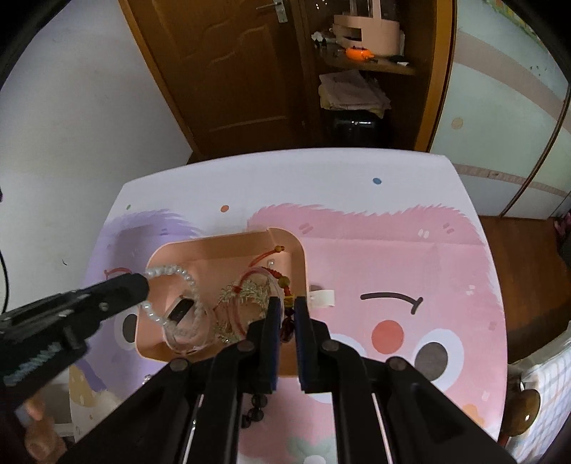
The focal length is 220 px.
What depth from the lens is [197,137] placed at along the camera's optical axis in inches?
51.49

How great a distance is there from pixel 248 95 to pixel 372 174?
1160 mm

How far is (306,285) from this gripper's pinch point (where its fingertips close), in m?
0.043

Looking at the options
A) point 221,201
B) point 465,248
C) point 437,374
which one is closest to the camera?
point 437,374

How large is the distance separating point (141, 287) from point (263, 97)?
51.73 inches

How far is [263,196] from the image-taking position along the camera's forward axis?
0.288 metres

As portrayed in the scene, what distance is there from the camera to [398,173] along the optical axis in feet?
0.904

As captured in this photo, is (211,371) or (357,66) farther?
(357,66)

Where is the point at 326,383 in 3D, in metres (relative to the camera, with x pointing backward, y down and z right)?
(-0.066, 0.049, 0.014)

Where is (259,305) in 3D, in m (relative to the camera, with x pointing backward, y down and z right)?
(-0.208, 0.058, -0.026)

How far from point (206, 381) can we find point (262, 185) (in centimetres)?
27.1

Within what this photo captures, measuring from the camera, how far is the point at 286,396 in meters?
0.170

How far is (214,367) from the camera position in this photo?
6.4cm

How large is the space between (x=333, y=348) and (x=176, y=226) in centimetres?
28.8

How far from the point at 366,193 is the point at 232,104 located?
1236 mm

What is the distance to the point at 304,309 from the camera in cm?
10.5

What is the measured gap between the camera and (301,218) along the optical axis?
0.262 meters

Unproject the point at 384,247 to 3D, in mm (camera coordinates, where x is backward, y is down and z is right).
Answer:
(-227, 1, 110)

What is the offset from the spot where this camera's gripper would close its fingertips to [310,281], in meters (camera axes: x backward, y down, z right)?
(-0.094, 0.000, 0.024)

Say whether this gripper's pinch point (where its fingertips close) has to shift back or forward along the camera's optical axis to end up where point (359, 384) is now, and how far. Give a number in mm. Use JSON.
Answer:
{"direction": "back", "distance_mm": 74}

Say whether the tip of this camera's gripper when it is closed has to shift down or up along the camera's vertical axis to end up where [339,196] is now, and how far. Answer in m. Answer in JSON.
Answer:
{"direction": "up", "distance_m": 0.099}

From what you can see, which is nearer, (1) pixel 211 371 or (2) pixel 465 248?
(1) pixel 211 371

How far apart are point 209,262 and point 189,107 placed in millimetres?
1343

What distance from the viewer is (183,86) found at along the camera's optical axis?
3.095 ft

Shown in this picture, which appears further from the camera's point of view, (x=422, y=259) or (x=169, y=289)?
(x=169, y=289)

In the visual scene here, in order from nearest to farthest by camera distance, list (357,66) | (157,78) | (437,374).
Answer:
(437,374) → (357,66) → (157,78)

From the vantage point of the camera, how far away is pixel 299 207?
27.0cm
